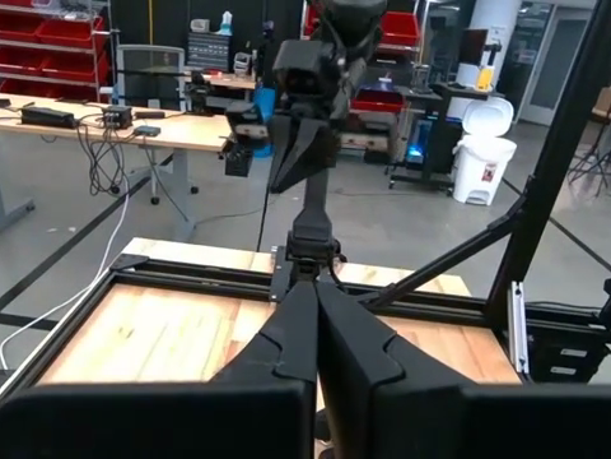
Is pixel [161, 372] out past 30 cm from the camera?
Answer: yes
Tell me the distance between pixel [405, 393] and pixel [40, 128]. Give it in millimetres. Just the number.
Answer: 2376
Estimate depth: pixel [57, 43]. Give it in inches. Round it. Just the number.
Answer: 172
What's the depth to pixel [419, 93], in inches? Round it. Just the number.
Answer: 158
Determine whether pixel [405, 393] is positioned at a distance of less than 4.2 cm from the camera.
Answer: no
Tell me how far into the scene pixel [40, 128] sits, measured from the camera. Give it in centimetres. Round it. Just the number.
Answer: 195
